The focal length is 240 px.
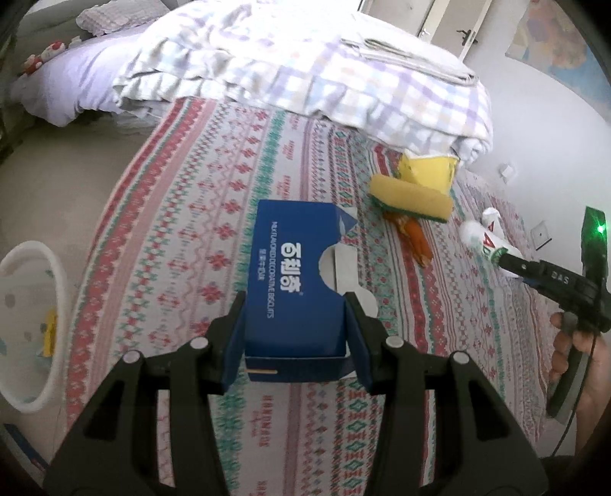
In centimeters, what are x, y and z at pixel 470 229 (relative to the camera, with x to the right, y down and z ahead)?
(23.8, -2.5, 27.8)

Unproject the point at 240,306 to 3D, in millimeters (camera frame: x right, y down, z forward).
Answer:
(-30, 27, 103)

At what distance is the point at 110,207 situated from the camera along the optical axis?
6.63 inches

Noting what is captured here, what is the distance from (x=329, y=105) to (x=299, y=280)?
24.1cm

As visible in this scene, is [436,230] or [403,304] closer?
[403,304]

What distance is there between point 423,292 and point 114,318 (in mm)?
278

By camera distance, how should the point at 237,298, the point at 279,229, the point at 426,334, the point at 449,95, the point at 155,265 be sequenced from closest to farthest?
the point at 237,298
the point at 279,229
the point at 155,265
the point at 426,334
the point at 449,95

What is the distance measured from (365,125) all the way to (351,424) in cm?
32.3

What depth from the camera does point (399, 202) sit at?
218 mm

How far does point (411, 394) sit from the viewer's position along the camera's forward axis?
0.05m

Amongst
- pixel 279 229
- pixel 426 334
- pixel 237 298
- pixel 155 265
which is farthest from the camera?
pixel 426 334

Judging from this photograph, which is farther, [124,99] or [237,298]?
[124,99]

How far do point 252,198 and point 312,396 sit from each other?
0.589 feet

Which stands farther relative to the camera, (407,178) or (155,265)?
(407,178)

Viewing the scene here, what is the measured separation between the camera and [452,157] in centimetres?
26.8

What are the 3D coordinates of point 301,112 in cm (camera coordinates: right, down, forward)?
(-0.4, -17.8, 27.5)

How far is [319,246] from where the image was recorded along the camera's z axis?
0.419 feet

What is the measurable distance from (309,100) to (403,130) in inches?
5.44

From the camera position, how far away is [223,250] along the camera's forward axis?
7.24 inches

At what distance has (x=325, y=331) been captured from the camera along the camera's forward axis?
0.347 feet

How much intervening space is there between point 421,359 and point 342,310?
0.05m

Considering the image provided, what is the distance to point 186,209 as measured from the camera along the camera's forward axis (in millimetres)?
192

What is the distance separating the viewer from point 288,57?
0.795ft
